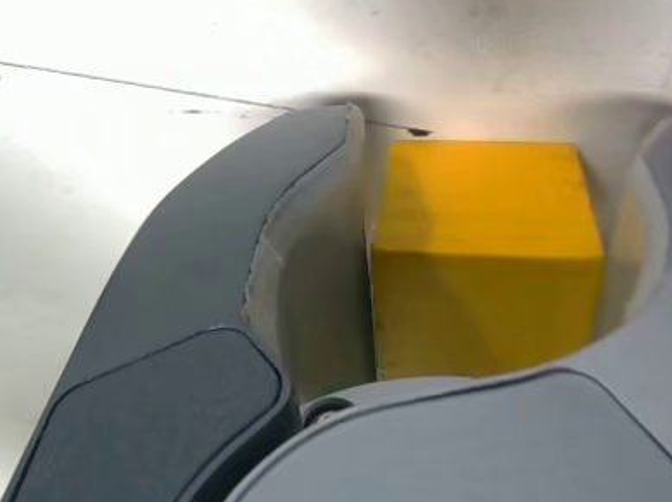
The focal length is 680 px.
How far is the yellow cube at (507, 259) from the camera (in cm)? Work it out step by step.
Physical size ≈ 3.9 cm
Edges: (374, 259), (602, 259)
Apparent size = 602 - 374 = 228 px
Depth = focal length * physical size / apparent size = 680 * 3.9 / 228 = 11.6 cm
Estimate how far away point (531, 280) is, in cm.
11.8
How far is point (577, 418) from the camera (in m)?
0.06
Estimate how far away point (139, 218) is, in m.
0.17
